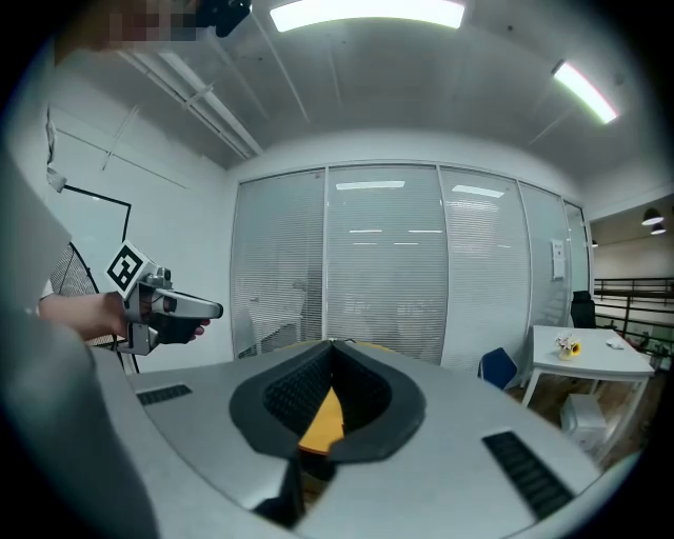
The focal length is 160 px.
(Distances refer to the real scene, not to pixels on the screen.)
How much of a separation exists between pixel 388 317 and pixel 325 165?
1572 millimetres

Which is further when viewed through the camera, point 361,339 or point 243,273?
point 243,273

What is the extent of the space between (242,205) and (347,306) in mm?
1609

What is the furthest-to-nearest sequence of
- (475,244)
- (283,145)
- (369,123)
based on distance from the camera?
(283,145) → (369,123) → (475,244)

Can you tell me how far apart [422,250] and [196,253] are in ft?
7.175

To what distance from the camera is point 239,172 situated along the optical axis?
165.5 cm

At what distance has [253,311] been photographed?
1543 millimetres

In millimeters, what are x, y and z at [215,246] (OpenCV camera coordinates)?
(-1376, -229, 1546)

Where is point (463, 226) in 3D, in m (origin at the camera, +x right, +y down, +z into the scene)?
(1.189, -0.377, 1.241)

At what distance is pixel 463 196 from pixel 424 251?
2.406 feet

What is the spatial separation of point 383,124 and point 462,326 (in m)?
2.249

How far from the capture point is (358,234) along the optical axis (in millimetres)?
1398

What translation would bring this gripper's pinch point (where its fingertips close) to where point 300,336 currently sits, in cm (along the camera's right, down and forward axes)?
(-34.1, 61.5, 133.7)

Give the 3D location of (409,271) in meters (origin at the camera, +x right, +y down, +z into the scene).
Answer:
(0.627, 0.035, 1.314)

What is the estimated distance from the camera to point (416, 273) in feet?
4.275

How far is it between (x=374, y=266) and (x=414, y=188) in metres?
0.840

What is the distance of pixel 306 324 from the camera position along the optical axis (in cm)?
143.8

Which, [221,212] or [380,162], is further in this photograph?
[221,212]

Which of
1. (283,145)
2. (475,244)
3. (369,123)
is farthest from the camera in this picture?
(283,145)

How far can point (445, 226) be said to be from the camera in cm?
126.9

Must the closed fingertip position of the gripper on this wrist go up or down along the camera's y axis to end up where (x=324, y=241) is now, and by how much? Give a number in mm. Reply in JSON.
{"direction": "up", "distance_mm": 284}

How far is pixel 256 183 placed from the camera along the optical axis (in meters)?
1.612

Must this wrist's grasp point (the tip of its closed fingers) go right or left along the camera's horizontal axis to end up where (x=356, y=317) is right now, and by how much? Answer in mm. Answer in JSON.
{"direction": "right", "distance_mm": 181}

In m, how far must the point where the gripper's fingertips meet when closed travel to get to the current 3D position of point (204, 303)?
0.195

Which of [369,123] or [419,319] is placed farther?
[369,123]

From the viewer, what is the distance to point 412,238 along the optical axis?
4.325 ft

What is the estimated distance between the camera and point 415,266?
1306 millimetres
